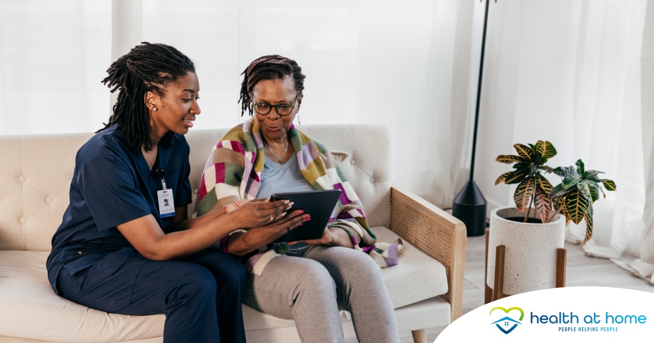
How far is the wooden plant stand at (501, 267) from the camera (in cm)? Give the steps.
Opposite edges: (484, 266), (566, 266)
True size ≈ 31.2 cm
Apparent size = 566 - 484 = 82 px
Focal length ≈ 620 px
Distance from the camera = focal length · true size / apparent size = 620 · 31.2 / 82 = 235.9 cm
